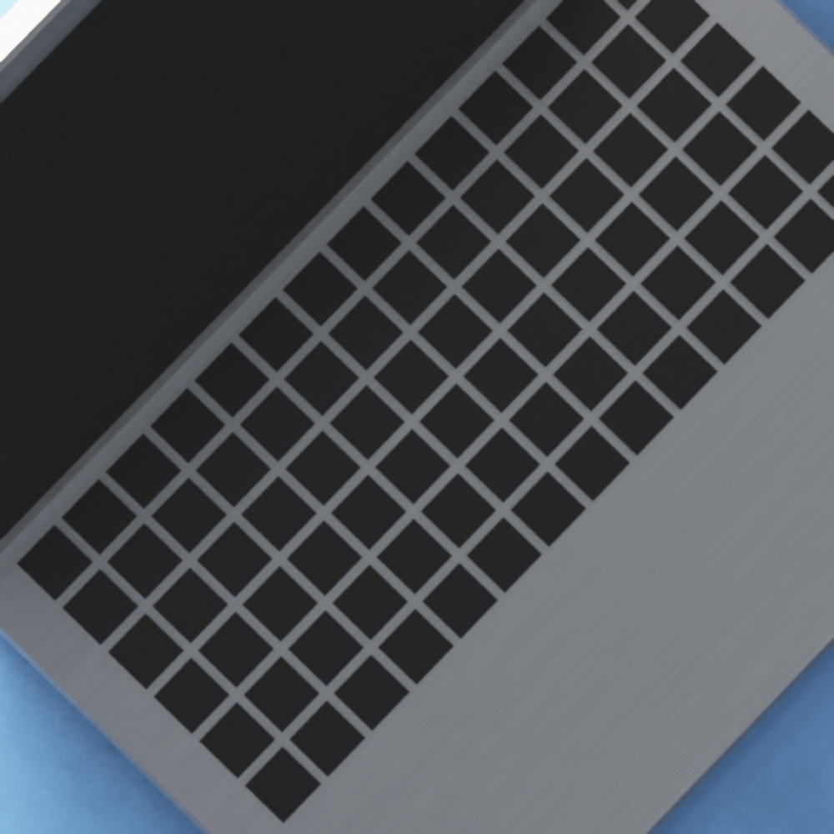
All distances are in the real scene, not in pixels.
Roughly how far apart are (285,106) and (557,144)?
10.7 centimetres

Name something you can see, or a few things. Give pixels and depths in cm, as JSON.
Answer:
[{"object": "laptop", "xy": [418, 397], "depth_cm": 50.2}]

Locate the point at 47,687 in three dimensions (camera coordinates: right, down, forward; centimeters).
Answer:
(-11.3, 8.3, 51.2)

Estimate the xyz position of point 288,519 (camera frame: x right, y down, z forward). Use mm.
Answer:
(-38, 31, 501)

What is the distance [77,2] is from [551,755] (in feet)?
0.89

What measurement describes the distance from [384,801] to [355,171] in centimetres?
18.7

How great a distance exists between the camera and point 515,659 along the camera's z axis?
0.50 meters

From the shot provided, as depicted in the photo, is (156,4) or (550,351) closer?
(156,4)

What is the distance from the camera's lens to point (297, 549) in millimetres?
500

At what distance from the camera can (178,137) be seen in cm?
39.8

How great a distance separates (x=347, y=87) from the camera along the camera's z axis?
0.45 metres

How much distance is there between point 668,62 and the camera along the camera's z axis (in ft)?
1.66

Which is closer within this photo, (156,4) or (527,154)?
(156,4)

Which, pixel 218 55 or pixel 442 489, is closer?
pixel 218 55

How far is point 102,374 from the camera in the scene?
1.518 feet

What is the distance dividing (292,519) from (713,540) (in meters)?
0.13

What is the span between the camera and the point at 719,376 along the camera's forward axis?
19.79 inches

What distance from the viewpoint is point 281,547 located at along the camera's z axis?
500 millimetres
